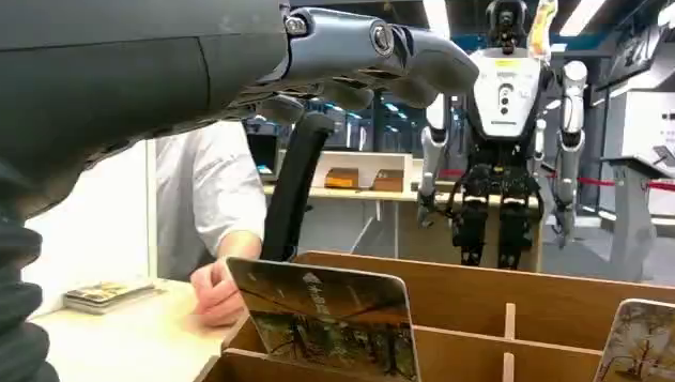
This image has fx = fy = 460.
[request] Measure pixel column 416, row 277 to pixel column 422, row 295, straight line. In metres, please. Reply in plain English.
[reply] Straight line: 0.009 m.
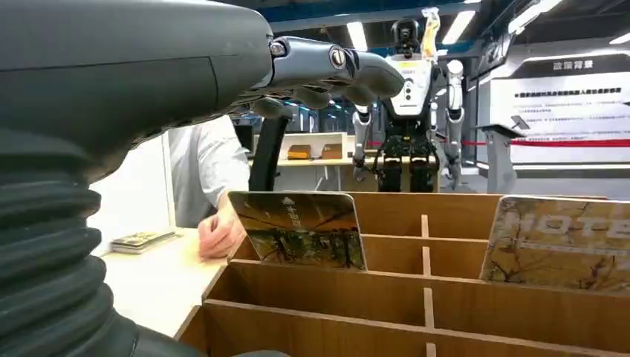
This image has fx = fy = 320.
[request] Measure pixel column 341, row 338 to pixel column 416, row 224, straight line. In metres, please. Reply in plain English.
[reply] Straight line: 0.092 m.
